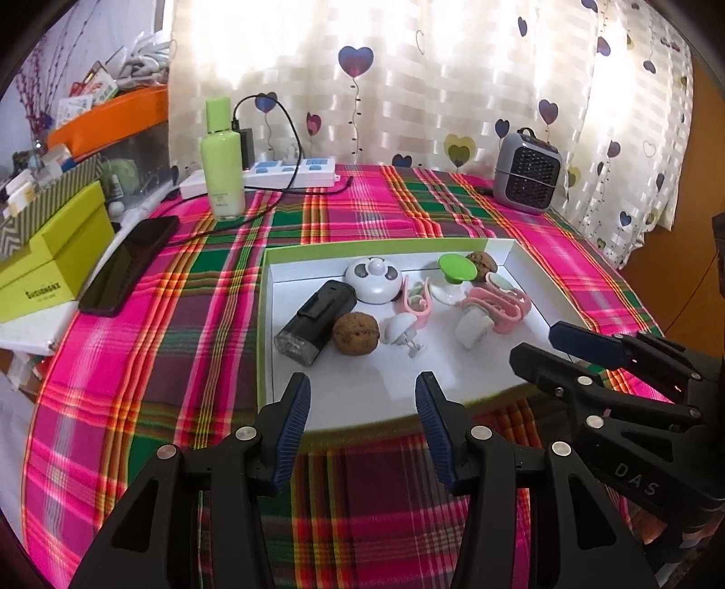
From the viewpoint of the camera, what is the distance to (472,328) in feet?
0.59

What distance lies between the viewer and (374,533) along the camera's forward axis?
4.25 inches

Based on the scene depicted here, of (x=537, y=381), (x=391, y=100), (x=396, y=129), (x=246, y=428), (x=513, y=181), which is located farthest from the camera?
(x=396, y=129)

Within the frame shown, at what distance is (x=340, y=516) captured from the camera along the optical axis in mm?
114

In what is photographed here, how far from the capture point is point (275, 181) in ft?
1.19

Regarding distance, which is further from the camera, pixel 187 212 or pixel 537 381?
pixel 187 212

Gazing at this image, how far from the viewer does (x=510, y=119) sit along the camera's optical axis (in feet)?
1.42

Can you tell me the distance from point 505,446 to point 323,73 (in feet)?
1.82

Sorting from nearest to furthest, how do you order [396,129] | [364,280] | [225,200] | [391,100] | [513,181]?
[364,280]
[225,200]
[513,181]
[391,100]
[396,129]

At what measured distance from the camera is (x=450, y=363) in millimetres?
185

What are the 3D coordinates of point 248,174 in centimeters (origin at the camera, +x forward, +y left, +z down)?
(36.0, 17.1, -20.1)

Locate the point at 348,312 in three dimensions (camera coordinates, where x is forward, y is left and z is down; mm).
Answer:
(193, 9, 3)

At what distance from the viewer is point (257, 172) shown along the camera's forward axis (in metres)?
0.36

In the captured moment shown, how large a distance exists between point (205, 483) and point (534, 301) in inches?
10.96

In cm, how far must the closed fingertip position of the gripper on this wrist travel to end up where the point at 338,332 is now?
4.8

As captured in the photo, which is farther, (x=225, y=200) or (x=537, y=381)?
(x=225, y=200)

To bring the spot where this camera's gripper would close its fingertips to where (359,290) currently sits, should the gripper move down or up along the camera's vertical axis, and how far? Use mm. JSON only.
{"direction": "up", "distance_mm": 48}

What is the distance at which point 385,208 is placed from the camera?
0.35 m

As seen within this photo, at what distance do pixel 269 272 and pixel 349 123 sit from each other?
1.294 feet

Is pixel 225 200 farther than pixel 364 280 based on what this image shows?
Yes

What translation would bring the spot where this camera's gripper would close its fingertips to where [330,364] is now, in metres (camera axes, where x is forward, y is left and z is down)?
(0.047, 0.020, 0.002)

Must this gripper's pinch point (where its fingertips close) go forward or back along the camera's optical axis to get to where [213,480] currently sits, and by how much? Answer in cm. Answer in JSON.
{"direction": "back", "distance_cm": 7.5}

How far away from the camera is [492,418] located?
0.513ft

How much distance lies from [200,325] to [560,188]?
739 mm

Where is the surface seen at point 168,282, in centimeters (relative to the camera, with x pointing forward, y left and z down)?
(22.0, 18.6, -2.4)

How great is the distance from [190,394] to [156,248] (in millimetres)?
192

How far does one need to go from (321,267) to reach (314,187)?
216 millimetres
